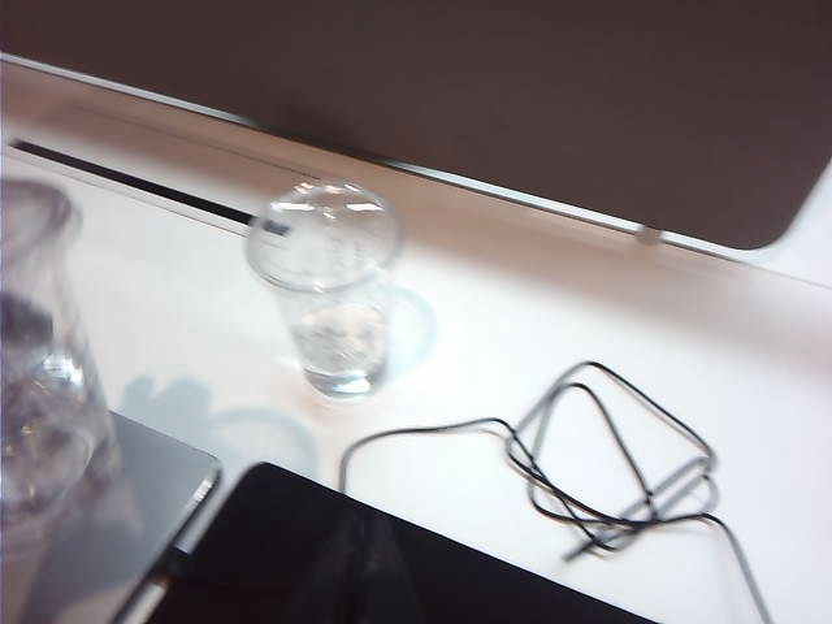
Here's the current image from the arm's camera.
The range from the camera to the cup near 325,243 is 35.9 cm.
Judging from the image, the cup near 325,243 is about 14.6 cm long.
